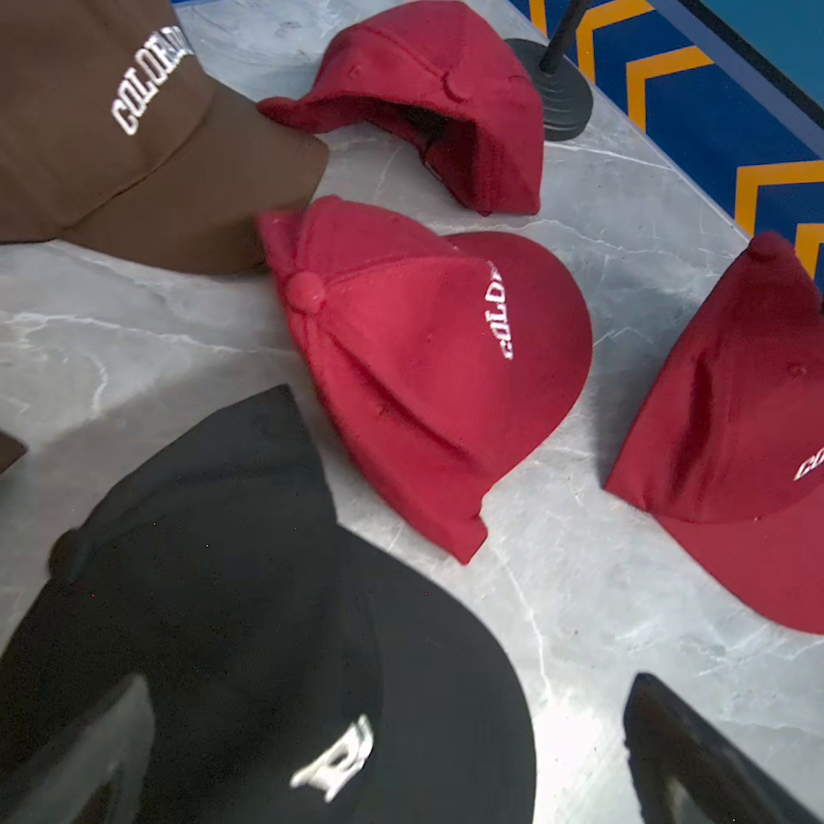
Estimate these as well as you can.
Operator check: the black cap at 343,743 left or right of TCP? Answer in a sentence.

Relative to the end effector, the black cap at 343,743 falls on the left.

Is the red COLORADO cap at 729,465 left or right of the gripper, and by how much? Round it. Answer in a sentence.

For the fingers to line up with the red COLORADO cap at 729,465, the hand should shift 8 in to the right.

How far forward must the end effector still travel before its fingertips draw level with the red COLORADO cap at 729,465? Round it. Answer in a sentence.

To be level with the red COLORADO cap at 729,465, the gripper must still advance 7 in.

To aim at the black cap at 343,743, must I shift up or down in what my camera sees? Answer in a sentence.

To aim directly at the black cap at 343,743, the end effector must shift, in its own camera frame, down.

